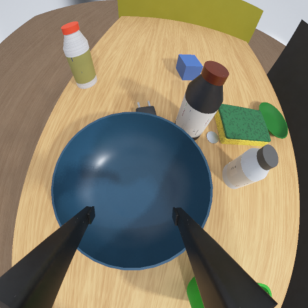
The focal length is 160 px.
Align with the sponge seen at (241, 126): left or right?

That's right.

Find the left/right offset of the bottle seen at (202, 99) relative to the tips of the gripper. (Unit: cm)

From here, 7.9 centimeters to the right.

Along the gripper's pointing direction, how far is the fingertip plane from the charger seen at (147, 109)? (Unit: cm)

14.2 centimeters more.

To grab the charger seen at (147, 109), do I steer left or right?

Pretty sure it's right.

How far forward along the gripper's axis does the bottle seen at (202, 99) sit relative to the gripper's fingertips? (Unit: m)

Estimated 0.045 meters.

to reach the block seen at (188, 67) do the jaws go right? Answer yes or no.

yes

